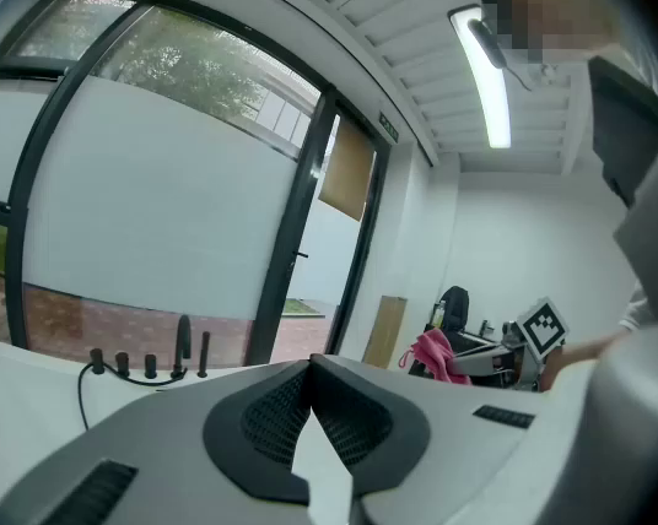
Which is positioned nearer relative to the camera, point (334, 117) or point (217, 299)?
point (217, 299)

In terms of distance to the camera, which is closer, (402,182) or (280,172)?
(280,172)

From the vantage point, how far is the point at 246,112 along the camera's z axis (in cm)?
86.0

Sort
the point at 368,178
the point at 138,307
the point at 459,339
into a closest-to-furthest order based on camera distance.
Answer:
the point at 138,307
the point at 459,339
the point at 368,178

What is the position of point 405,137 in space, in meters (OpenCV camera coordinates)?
(0.833, -1.303, 1.719)

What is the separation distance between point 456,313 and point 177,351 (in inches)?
76.29

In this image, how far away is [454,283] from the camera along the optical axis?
1.655 m

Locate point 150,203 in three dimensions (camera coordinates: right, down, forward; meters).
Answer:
(-0.818, -0.291, 0.614)

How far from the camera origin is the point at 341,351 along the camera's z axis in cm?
163.0

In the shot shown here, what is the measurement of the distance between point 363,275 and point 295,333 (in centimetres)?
78.6

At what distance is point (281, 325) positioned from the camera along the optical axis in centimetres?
132.6

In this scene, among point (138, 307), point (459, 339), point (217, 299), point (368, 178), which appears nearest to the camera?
point (138, 307)

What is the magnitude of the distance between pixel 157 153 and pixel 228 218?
0.499 meters

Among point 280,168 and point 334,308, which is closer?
point 280,168

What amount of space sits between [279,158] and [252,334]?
115.9cm

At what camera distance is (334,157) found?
52.94 inches

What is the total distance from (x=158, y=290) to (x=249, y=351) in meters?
0.703

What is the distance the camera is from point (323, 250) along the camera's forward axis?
1.397 metres

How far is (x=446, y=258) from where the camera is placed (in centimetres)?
173.9

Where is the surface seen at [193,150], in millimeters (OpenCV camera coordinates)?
(-664, -582, 709)

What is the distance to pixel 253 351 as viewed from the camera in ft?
3.615

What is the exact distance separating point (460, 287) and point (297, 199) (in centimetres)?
163.5

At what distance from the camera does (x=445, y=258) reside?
5.722ft
